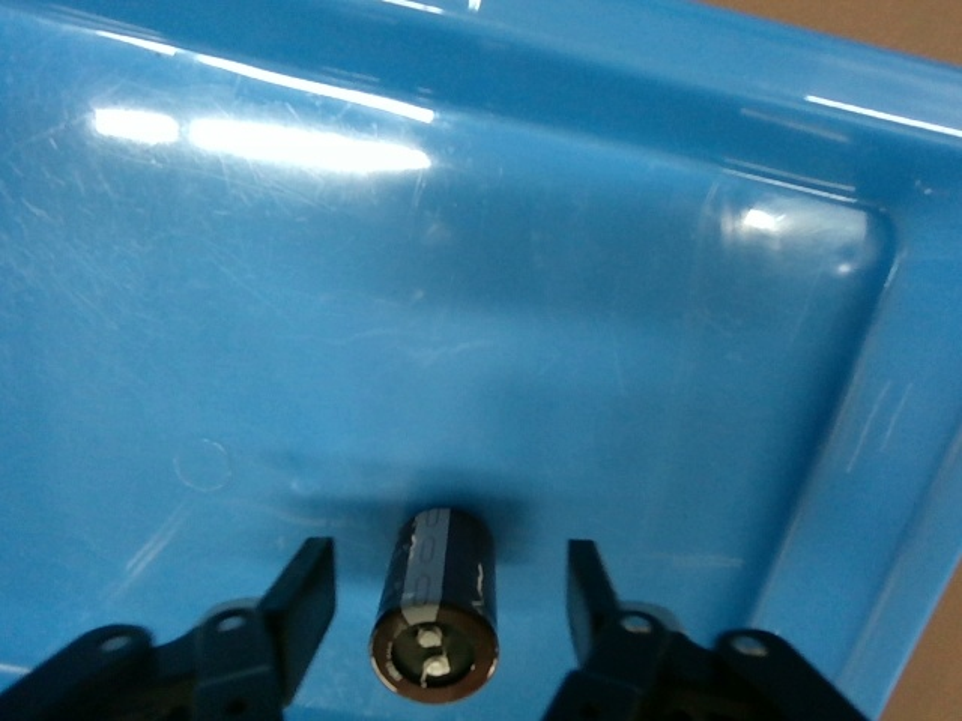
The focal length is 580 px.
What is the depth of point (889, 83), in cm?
11.1
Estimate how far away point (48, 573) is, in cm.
17.6
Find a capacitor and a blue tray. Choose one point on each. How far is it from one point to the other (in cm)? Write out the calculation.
Capacitor: at (436, 604), depth ~ 13.3 cm
Blue tray: at (451, 226), depth ~ 14.7 cm
Difference in the image plane ~ 9.0 cm
Depth difference = 14.7 - 13.3 = 1.4 cm
Distance = sqrt(difference in the image plane**2 + depth difference**2) = sqrt(9.0**2 + 1.4**2) = 9.1 cm
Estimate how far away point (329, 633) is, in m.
0.183
